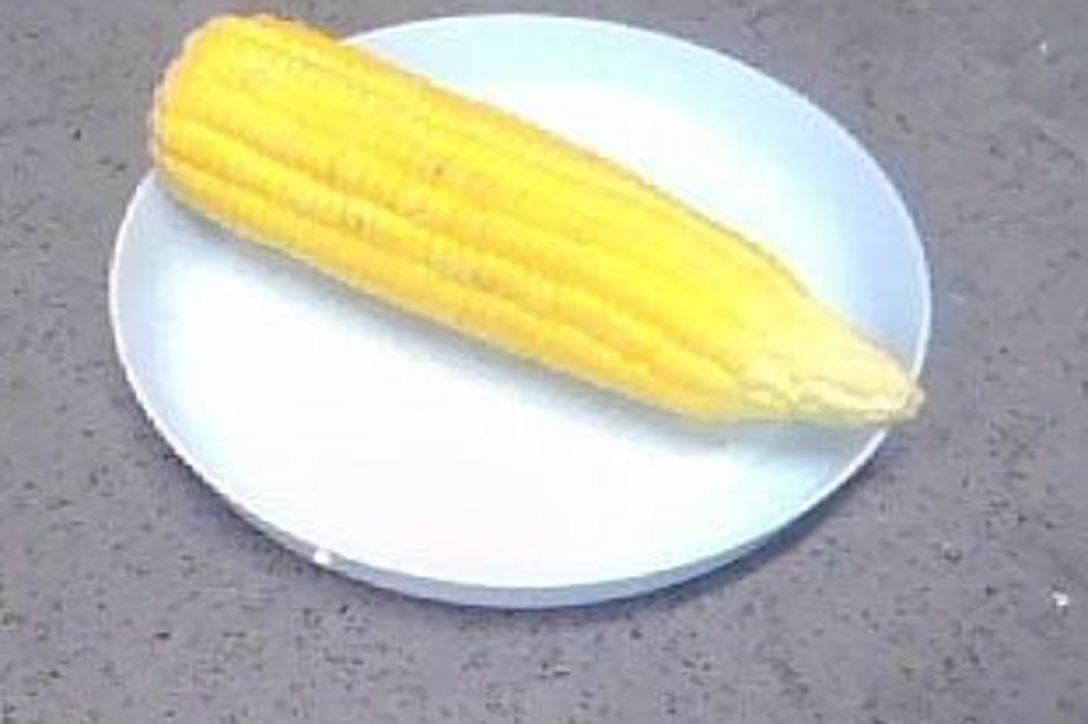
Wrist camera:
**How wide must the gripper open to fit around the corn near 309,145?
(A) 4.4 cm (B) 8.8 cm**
A

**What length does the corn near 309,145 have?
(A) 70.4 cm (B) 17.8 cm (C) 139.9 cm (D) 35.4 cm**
B

